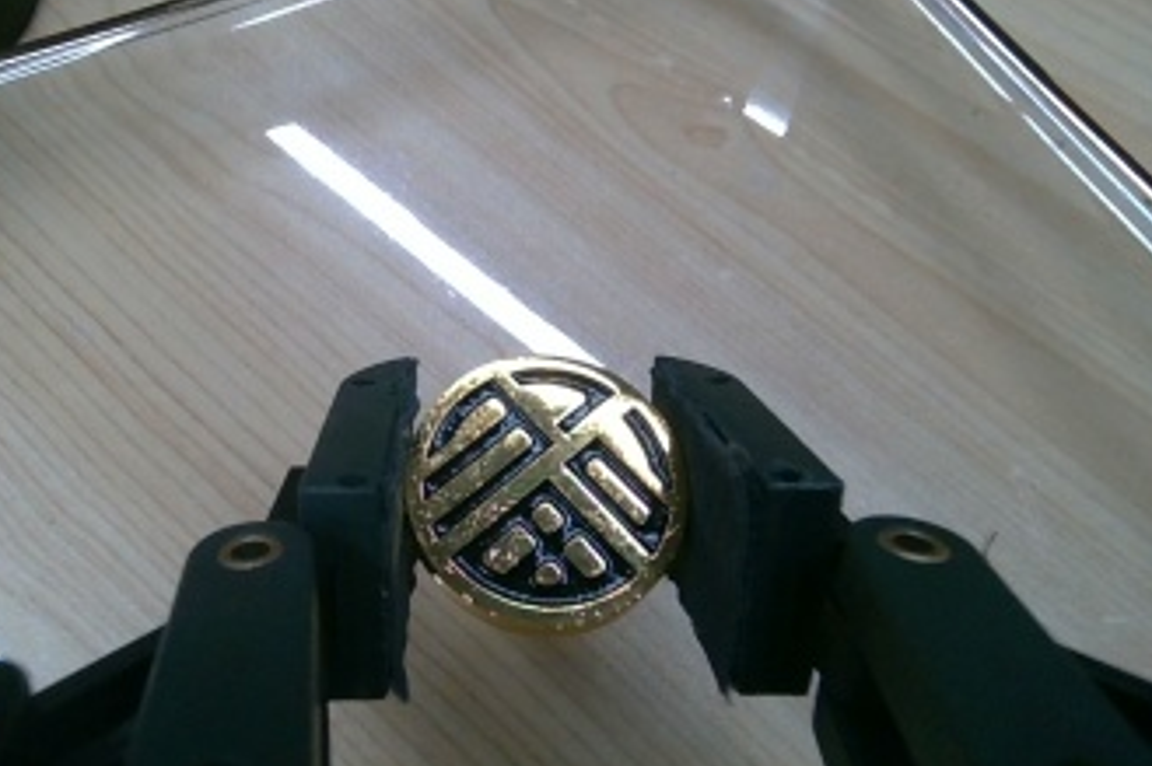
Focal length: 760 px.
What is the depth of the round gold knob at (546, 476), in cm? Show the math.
Real span: about 3.1 cm
Edge pixels: (546, 358), (546, 627)
Span in pixels = 627 - 358 = 269 px
Distance from the camera = focal length * real span / span in pixels = 760 * 3.1 / 269 = 8.8 cm
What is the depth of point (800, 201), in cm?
16.2
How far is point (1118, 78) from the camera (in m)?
0.176
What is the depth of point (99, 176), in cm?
16.2
